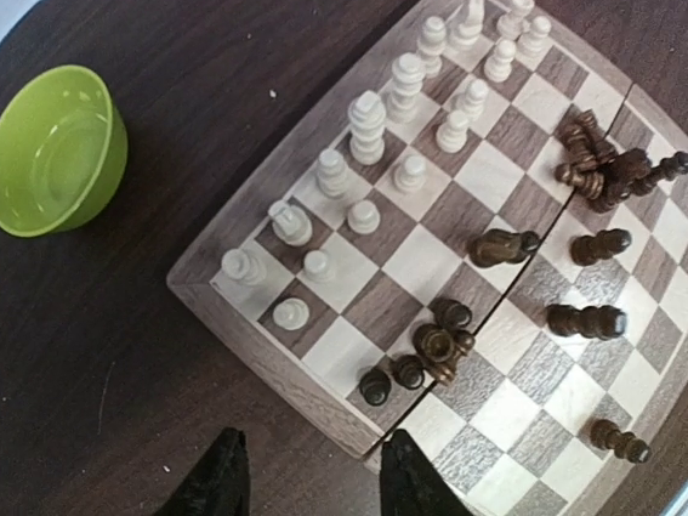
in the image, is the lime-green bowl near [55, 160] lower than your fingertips Nope.
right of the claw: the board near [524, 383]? Yep
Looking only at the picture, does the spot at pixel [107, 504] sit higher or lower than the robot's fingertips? The spot at pixel [107, 504] is lower in the picture.
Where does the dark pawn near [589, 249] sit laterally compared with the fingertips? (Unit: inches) Something like 5.5 inches right.
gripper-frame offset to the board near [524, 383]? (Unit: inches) You'd move 4.3 inches right, 2.3 inches down and 2.9 inches forward.
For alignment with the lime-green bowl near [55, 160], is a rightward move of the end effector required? Nope
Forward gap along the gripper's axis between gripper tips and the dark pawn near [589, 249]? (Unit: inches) Roughly 3.7 inches ahead of the tips.
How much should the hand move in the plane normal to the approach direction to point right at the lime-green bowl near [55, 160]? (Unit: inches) Move 7.3 inches left and 1.3 inches up.
